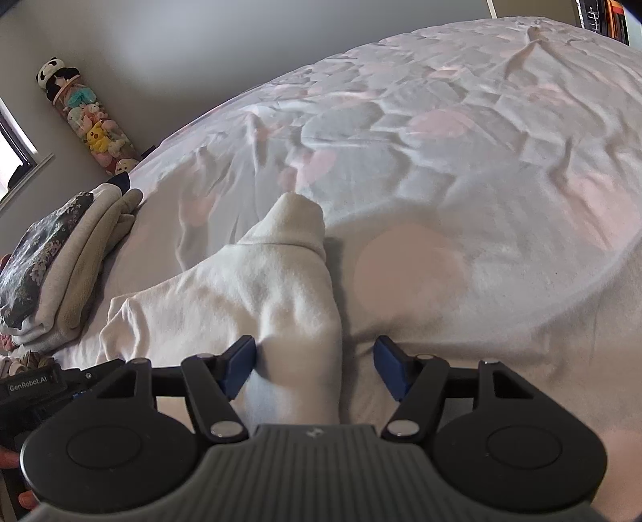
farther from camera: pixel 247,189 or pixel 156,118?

pixel 156,118

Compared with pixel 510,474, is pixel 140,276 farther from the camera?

yes

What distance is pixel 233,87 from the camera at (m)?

1.509

